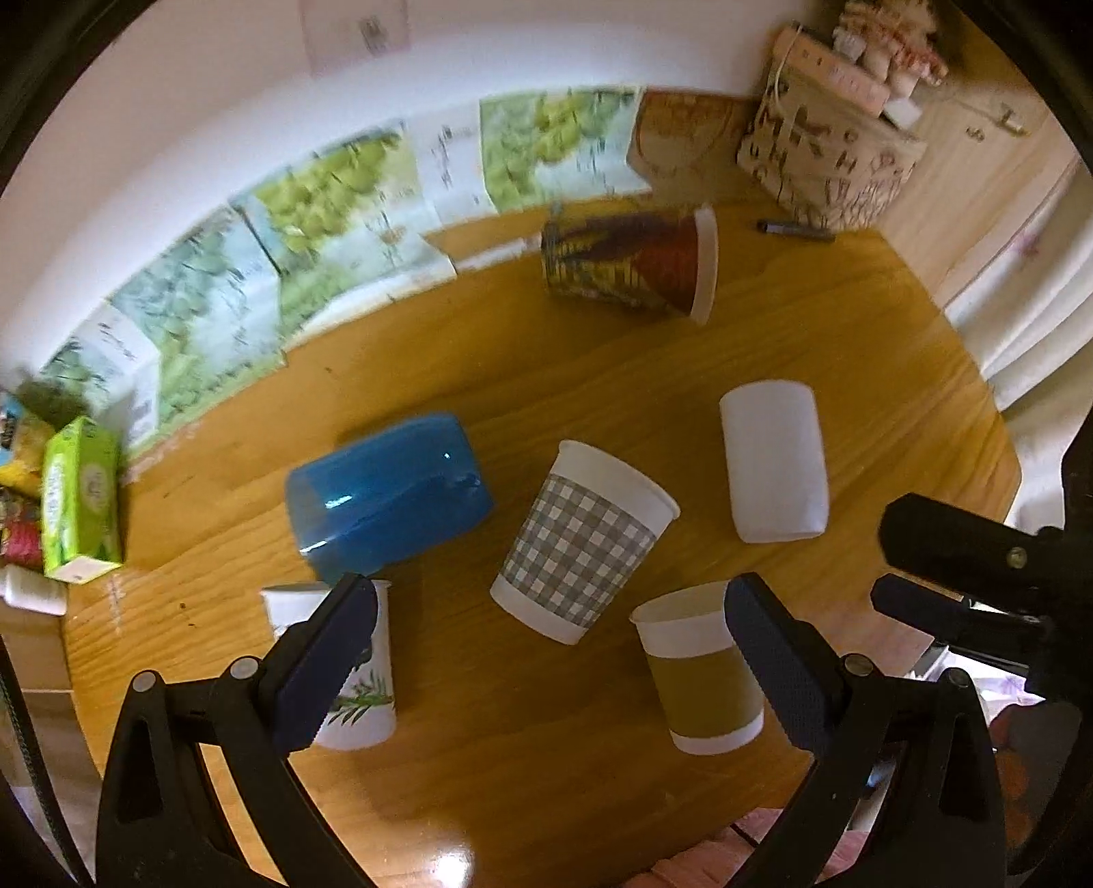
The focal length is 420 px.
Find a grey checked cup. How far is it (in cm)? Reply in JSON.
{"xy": [580, 539], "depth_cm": 18.1}
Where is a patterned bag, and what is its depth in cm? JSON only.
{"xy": [833, 158], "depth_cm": 26.0}
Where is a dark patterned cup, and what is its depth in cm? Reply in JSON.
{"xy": [631, 262], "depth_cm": 24.0}
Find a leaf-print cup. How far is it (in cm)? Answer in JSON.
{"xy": [358, 684], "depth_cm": 16.4}
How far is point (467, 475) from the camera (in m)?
0.21
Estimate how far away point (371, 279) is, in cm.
29.8
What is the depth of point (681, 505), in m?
0.25
